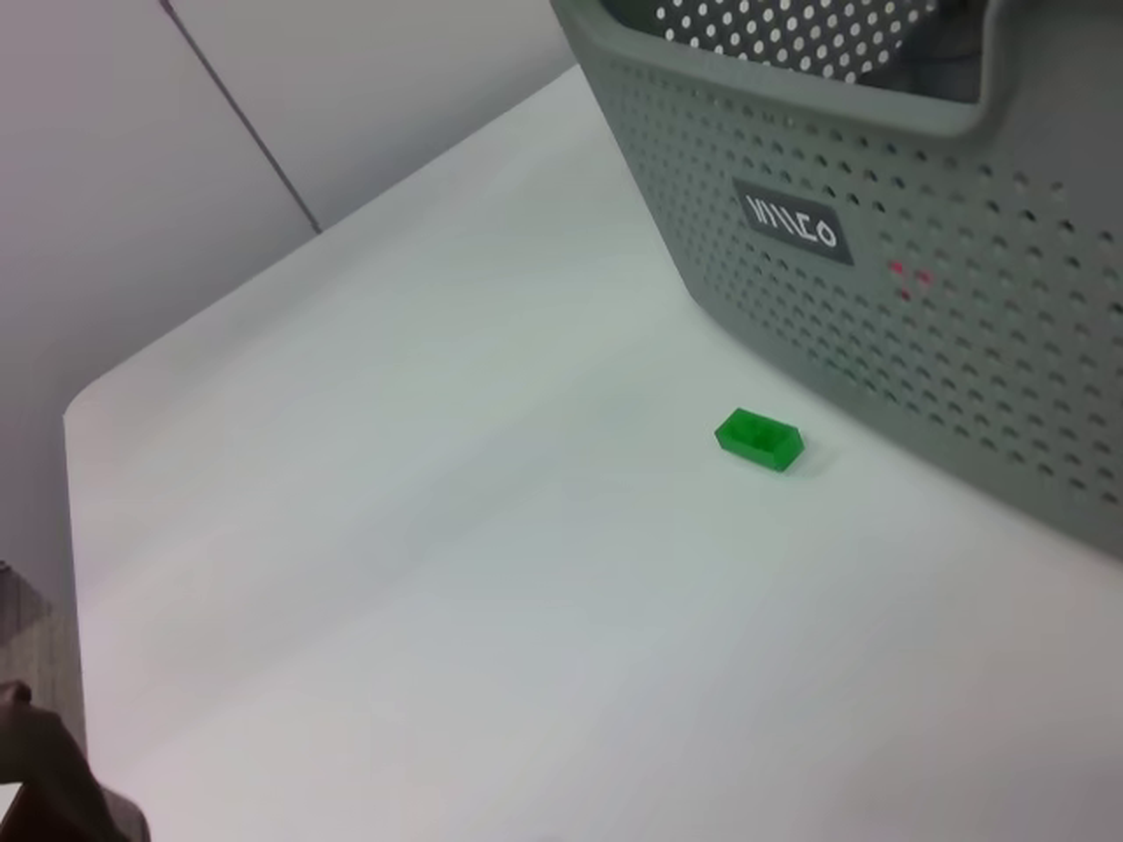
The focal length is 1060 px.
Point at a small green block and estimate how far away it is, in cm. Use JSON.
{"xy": [758, 439], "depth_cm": 40.1}
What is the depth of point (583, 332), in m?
0.52
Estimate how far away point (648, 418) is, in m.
0.46
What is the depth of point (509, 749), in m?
0.36
